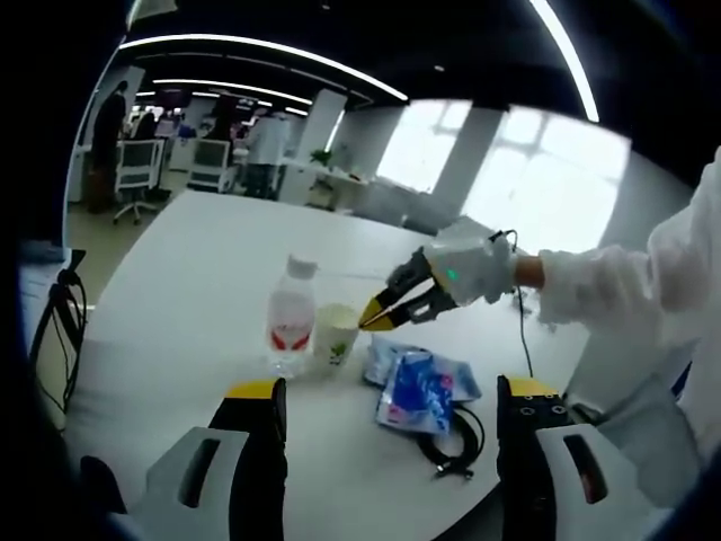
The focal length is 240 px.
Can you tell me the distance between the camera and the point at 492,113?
2.559 m

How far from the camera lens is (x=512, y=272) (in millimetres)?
191

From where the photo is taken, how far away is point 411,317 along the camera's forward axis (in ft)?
0.939

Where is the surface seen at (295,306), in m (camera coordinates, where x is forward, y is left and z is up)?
(0.239, 0.093, -0.030)

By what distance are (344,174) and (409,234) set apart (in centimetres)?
252.7

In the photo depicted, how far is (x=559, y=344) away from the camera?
0.796 meters

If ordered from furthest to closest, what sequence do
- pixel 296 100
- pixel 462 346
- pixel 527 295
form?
1. pixel 296 100
2. pixel 527 295
3. pixel 462 346

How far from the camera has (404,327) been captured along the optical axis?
522 millimetres

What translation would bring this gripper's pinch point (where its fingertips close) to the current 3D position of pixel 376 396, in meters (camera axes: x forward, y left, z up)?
(0.202, 0.008, -0.126)

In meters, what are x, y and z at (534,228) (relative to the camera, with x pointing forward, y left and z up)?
(2.268, -1.693, 0.553)

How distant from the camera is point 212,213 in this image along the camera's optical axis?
0.632 m

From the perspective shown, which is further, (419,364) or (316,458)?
(419,364)

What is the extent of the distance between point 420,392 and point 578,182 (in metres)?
2.823

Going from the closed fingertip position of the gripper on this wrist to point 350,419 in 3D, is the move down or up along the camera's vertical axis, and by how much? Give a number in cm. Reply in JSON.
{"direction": "down", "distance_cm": 13.7}

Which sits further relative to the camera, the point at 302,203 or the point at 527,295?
the point at 302,203

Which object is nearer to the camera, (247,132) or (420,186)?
(247,132)

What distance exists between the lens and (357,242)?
0.899m

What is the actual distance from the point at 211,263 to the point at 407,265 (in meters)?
0.434

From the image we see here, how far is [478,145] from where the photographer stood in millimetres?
2791

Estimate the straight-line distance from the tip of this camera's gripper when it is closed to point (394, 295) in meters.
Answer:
0.166

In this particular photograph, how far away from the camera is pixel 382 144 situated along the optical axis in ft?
14.407

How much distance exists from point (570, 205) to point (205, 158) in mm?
3912

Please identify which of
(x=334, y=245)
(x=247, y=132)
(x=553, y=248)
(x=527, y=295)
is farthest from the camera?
(x=247, y=132)

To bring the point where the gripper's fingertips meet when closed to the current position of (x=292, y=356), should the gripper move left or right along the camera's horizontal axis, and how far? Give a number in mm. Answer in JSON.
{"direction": "left", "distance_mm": 110}

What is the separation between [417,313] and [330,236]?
0.627 metres

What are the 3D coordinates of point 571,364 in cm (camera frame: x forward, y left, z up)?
(66.3, -72.1, -33.4)

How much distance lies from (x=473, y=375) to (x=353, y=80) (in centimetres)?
566.4
